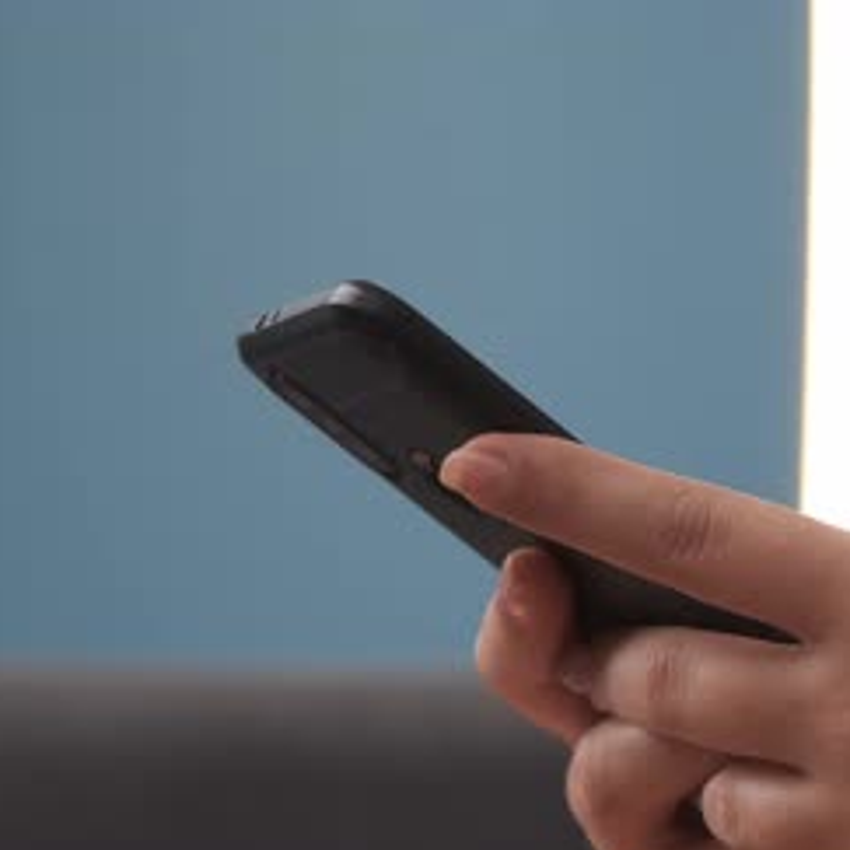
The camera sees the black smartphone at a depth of 79.4 cm.
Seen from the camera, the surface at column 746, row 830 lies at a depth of 79.9 cm.
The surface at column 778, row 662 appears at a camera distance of 79.2 cm.
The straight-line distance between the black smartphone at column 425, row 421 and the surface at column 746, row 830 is 10.5 cm.
